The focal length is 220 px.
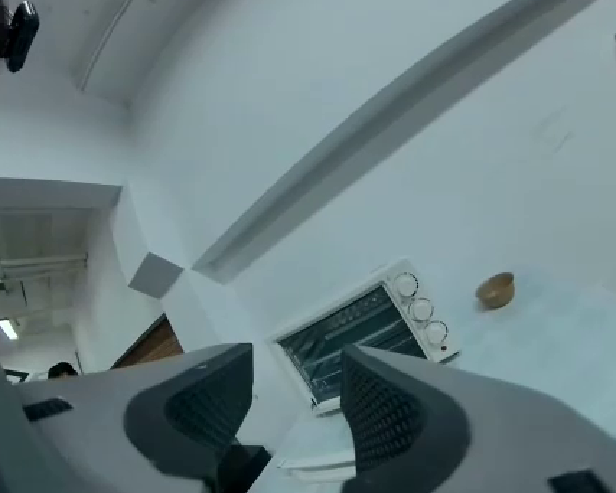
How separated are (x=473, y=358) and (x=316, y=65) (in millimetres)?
1039

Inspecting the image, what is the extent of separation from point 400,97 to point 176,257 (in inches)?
49.59

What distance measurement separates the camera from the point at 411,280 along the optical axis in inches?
17.20

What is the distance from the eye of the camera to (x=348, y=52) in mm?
642

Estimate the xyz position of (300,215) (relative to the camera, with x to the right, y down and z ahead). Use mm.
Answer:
(-31, -135, 943)

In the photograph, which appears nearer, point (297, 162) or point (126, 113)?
point (297, 162)

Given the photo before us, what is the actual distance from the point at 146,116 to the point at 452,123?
6.059 feet

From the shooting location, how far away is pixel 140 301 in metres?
1.389

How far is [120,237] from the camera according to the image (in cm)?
107.2

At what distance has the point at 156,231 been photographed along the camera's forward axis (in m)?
1.023

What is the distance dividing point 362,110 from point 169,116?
46.04 inches

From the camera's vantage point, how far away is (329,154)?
0.840 metres

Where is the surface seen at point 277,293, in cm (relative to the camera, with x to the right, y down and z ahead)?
(-14.4, 22.5, 102.9)

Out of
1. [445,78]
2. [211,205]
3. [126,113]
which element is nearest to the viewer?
[445,78]

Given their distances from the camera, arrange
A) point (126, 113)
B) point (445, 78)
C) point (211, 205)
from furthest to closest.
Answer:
point (126, 113) > point (211, 205) > point (445, 78)

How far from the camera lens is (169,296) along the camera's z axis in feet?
3.673

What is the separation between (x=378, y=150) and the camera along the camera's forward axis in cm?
78.7

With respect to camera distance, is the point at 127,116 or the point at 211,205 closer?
the point at 211,205

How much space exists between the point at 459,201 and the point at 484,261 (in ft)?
0.759

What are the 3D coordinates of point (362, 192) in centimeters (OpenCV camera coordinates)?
(21.5, -21.1, 83.0)

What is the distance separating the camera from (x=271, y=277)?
1034 mm

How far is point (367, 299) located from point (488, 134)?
29.30 inches
